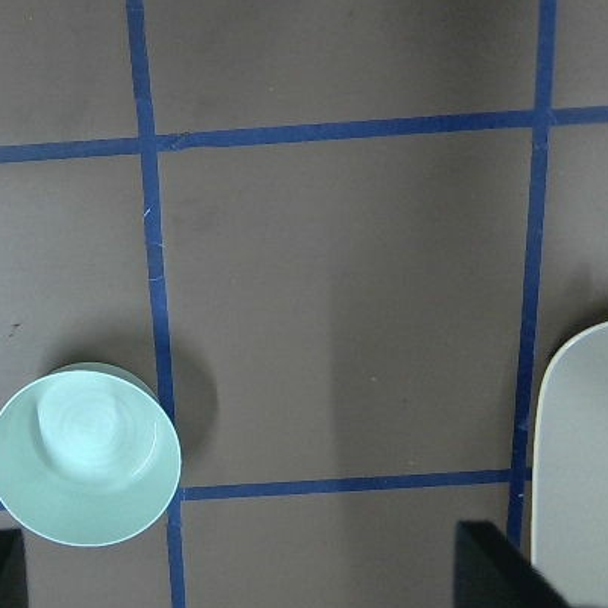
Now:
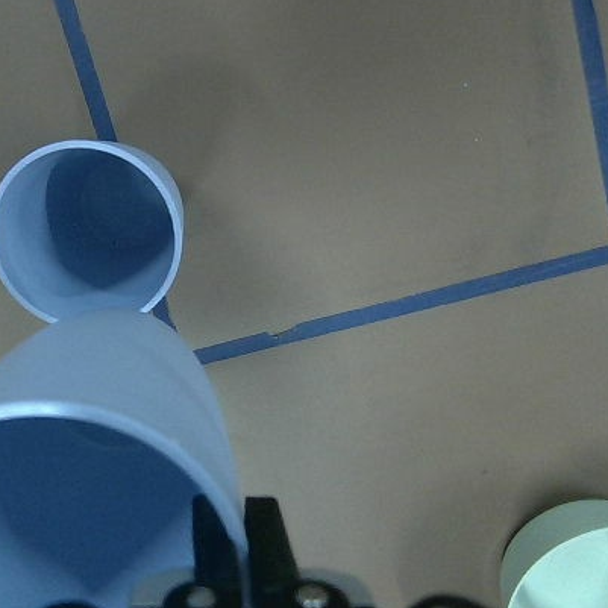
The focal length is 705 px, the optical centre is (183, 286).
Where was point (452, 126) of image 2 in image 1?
[12, 1]
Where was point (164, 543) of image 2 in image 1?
out of view
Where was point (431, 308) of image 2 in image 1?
out of view
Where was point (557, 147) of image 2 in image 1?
[97, 40]
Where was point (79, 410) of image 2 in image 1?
out of view
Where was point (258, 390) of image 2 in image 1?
out of view
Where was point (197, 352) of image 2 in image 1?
out of view
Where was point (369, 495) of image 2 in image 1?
out of view
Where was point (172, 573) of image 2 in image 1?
moved
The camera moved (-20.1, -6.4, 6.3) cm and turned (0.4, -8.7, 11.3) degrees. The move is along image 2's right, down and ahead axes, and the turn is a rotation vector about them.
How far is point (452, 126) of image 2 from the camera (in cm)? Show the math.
Same point in image 1: (12, 1)
Lens distortion: small
With the camera's turn undone = (12, 1) rotated by (-0.4, 8.7, -11.3) degrees = (72, 43)
Parallax in x = 72 - 452 = -380 px
Pixels from centre = 72 - 183 = -111 px
Depth = (focal length * move right - pixels from centre * move ahead) / parallax = (705 * (-20.1) - (-111) * 6.3) / (-380) = (-14170.5 - (-699.3)) / (-380) = -13471.2 / (-380) = 35.5 cm
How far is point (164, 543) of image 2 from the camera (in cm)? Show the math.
Same point in image 1: out of view, so can't triangulate
Estimated depth: about 19.4 cm
